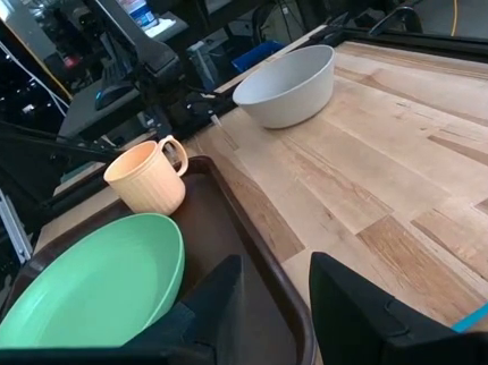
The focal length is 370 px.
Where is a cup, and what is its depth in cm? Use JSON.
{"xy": [140, 175], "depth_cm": 47.8}
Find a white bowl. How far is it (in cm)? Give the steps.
Location: (302, 94)
Edges: (247, 111), (333, 68)
Apparent size = √((333 − 247)² + (111 − 68)²) = 96 px
Physical size ≈ 13.8 cm
Depth = focal length × physical size / apparent size = 370 × 13.8 / 96 = 53.2 cm
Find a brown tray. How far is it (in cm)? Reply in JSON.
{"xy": [276, 350], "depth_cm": 29.1}
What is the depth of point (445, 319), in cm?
25.2
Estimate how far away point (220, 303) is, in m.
0.072
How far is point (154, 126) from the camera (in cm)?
78.2
